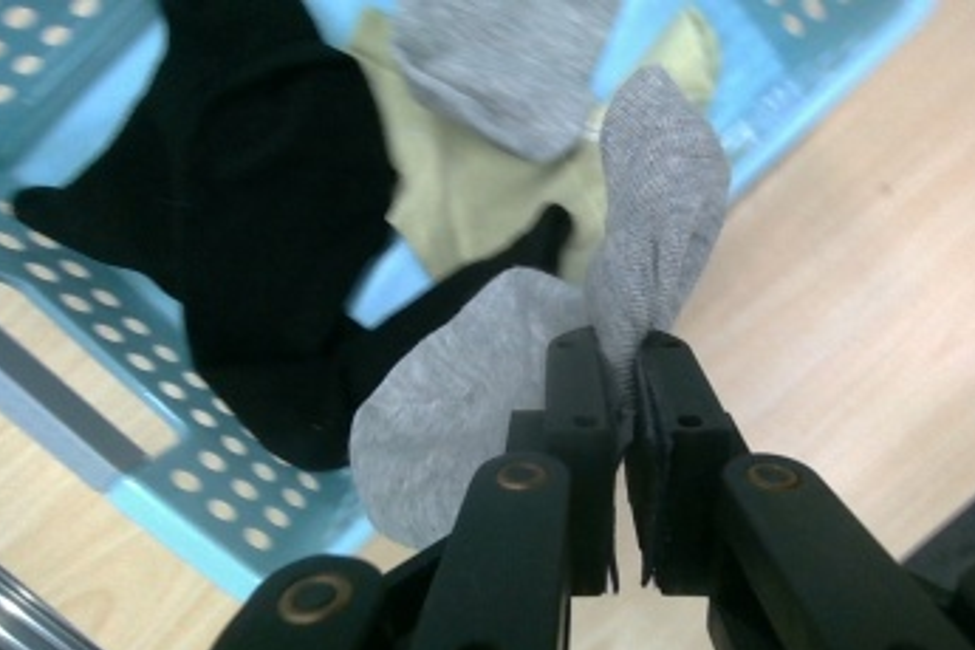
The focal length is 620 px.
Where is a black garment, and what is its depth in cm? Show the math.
Position in the image: (230, 199)
Edges: (190, 346), (376, 111)
Size in the image = sqrt((376 - 190)**2 + (346 - 111)**2) = 300 px
Real size ~ 11.4 cm
Depth = focal length * real size / size in the image = 620 * 11.4 / 300 = 23.6 cm
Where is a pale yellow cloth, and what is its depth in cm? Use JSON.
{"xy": [473, 190], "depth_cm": 25.1}
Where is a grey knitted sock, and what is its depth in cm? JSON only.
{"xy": [498, 57], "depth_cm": 23.3}
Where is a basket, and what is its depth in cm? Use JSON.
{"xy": [57, 60], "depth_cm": 22.8}
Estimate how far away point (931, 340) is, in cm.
29.0
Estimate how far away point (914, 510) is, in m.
0.302
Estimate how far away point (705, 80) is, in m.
0.229
